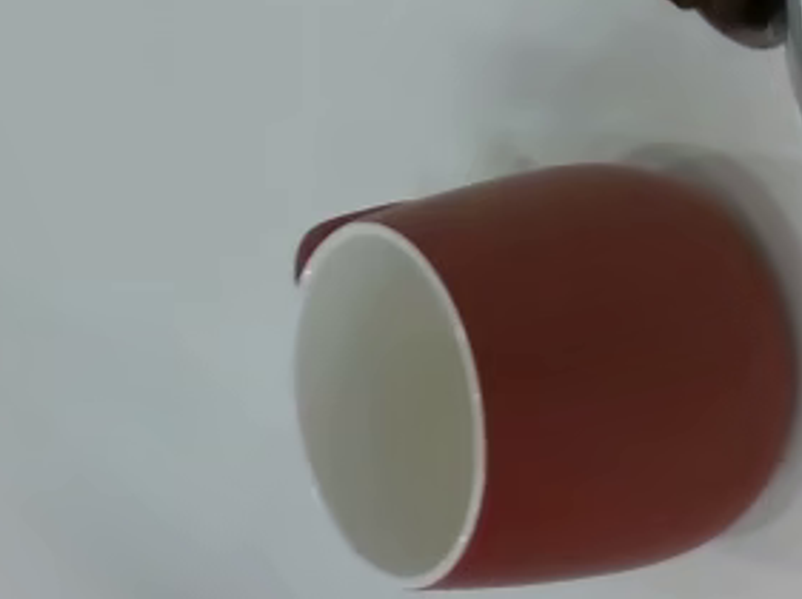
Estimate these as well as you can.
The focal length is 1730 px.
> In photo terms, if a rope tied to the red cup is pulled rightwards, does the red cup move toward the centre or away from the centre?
away from the centre
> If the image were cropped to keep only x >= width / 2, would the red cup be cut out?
no
